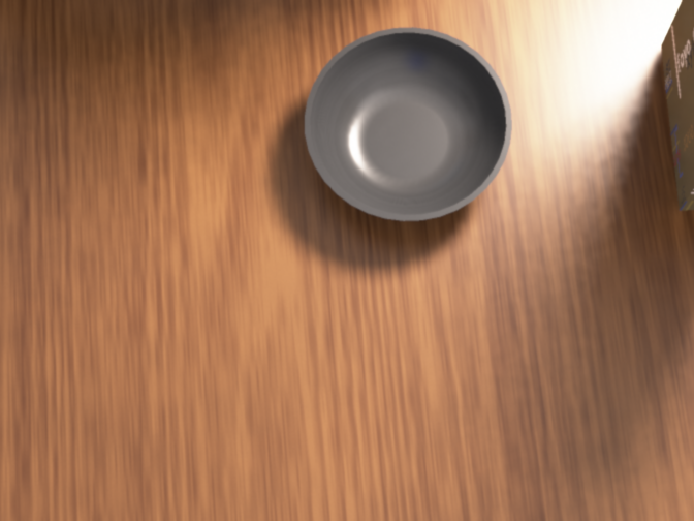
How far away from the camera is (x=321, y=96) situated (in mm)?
693

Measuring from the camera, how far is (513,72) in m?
0.719

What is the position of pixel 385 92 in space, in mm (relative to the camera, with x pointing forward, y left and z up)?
(712, -20, 88)

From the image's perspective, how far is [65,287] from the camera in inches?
27.22

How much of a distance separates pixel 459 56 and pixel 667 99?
0.371ft

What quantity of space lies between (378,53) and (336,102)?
34 mm

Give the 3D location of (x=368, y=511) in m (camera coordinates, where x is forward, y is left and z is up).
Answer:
(0.657, -0.010, -0.121)

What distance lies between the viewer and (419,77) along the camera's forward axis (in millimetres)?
711

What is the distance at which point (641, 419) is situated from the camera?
666 mm

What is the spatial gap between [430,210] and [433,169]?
0.033m

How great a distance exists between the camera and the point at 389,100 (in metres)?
0.712

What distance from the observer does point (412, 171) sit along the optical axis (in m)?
0.701

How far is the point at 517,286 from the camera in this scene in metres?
0.686

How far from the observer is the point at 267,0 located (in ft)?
2.408

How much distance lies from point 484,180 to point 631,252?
0.086 meters

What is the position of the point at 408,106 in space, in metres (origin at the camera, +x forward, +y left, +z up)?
(0.711, -0.032, 0.080)
